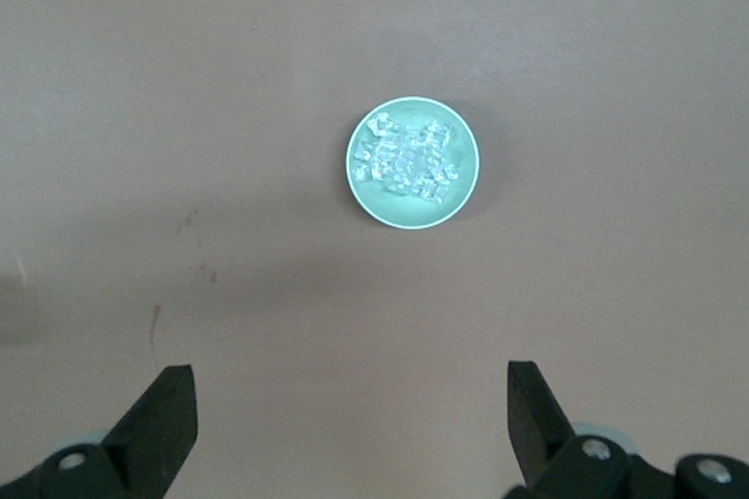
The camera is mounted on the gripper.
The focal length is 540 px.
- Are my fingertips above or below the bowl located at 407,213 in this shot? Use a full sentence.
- The fingertips appear below the bowl located at 407,213 in the shot.
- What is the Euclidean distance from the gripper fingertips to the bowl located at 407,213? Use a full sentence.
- The gap between the jaw tips and the bowl located at 407,213 is about 416 millimetres.
